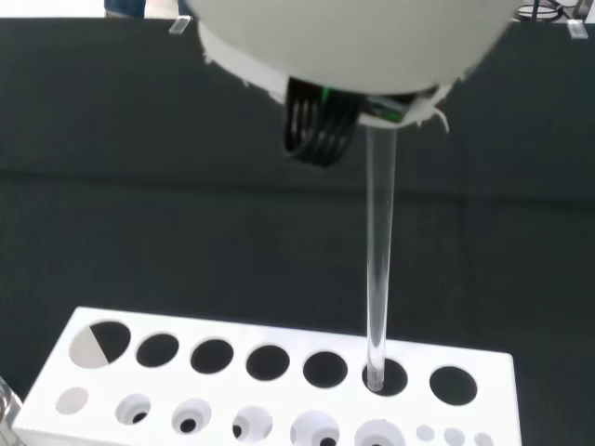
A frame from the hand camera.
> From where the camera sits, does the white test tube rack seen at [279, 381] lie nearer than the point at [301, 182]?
Yep.
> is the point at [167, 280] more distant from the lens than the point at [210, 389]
Yep.
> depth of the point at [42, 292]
Approximately 43.9 cm.
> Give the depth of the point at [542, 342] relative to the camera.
Approximately 38.7 cm.
